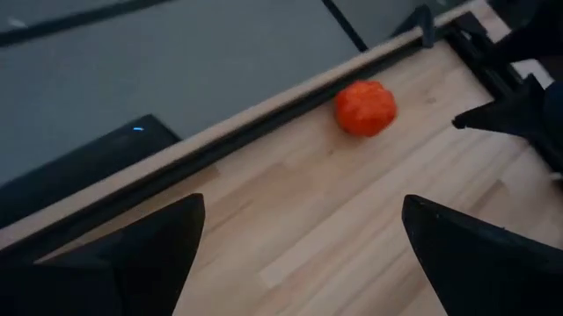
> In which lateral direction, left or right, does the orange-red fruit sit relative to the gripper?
right
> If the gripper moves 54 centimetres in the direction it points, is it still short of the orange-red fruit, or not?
nope
